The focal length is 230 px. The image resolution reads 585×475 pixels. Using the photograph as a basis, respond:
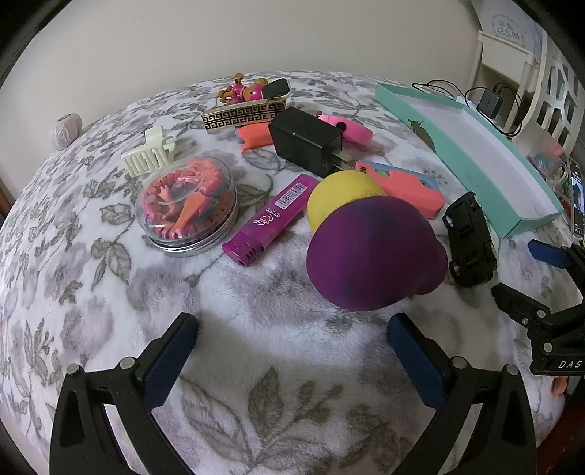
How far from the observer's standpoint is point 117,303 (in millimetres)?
108

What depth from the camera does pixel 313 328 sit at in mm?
105

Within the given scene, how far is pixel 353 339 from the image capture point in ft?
0.333

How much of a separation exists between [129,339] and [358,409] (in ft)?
0.415

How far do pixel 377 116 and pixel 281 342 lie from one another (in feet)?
0.972

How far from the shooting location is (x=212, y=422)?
77 mm

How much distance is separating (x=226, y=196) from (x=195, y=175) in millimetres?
28

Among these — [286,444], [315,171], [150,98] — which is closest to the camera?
[286,444]

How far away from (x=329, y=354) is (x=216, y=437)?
0.227 ft

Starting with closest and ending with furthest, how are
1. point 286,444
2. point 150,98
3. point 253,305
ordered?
point 286,444, point 253,305, point 150,98

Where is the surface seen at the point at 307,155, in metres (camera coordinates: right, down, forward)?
(0.012, -0.070, 0.155)

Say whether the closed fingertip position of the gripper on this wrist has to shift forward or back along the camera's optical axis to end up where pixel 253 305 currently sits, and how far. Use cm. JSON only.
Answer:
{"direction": "back", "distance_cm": 1.9}

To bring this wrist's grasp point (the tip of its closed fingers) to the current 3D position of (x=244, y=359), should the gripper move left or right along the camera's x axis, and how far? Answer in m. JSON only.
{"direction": "left", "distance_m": 0.022}

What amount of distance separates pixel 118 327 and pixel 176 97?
446 mm

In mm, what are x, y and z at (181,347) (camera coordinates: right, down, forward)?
(-49, 43, 85)

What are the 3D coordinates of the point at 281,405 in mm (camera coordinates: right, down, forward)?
(-5, 69, 84)

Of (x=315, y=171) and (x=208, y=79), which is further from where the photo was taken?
(x=208, y=79)

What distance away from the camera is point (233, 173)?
6.71 inches

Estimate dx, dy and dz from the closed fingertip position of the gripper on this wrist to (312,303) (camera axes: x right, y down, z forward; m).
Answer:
(0.011, -0.008, -0.019)

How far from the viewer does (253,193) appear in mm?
157

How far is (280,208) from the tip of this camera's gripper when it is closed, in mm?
61

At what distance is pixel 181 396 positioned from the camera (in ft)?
0.270

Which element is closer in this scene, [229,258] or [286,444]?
[286,444]

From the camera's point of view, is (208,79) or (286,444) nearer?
(286,444)

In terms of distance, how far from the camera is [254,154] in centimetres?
18.5

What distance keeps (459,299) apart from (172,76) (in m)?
0.658

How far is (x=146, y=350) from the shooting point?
0.070 meters
